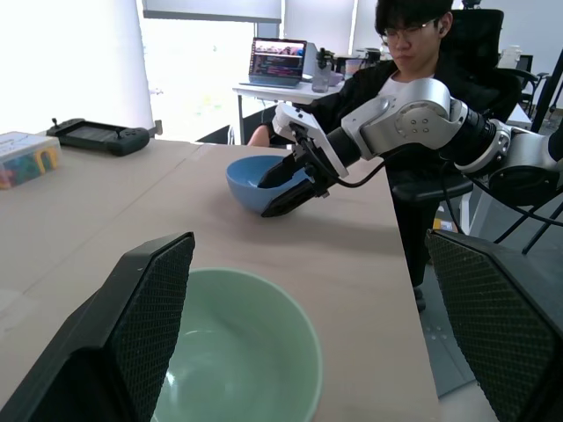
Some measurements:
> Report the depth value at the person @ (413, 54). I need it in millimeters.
around 899 millimeters
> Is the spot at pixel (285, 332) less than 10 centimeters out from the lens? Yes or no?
no
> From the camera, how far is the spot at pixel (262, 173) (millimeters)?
around 555 millimeters
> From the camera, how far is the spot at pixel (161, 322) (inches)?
around 3.0 inches
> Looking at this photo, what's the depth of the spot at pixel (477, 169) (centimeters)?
around 38.5 centimeters
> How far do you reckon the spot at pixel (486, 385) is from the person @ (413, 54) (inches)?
around 39.0 inches
